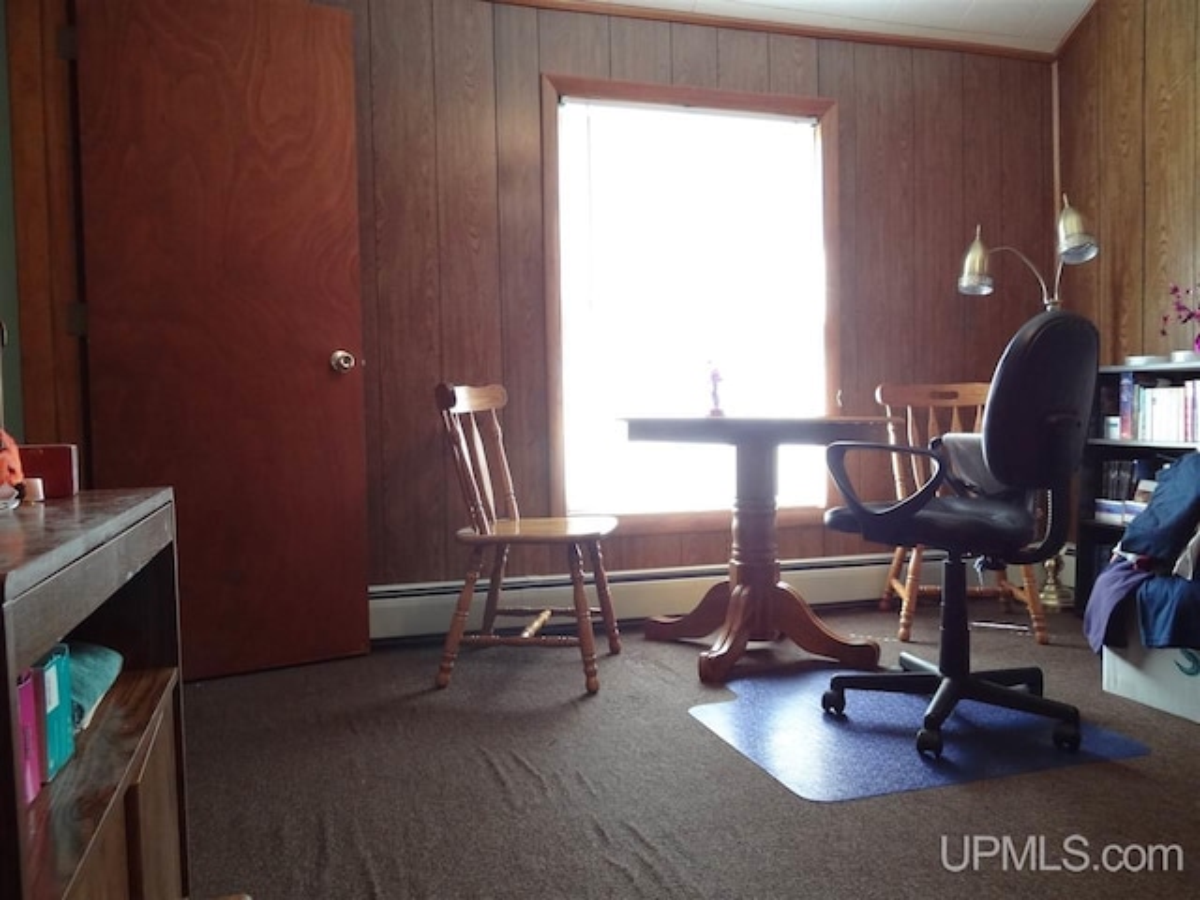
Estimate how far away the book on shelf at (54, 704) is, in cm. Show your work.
Endpoints: (53, 649), (60, 772)
Real size ≈ 13.0 cm
Size in the image = √((60 − 53)² + (772 − 649)²) = 123 px
Focal length ≈ 920 px
Distance from the camera = focal length × real size / size in the image = 920 × 13.0 / 123 = 97.2 cm
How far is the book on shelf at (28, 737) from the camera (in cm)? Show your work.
Endpoints: (26, 673), (33, 800)
Real size ≈ 12.1 cm
Size in the image = √((33 − 26)² + (800 − 673)²) = 127 px
Distance from the camera = focal length × real size / size in the image = 920 × 12.1 / 127 = 87.7 cm
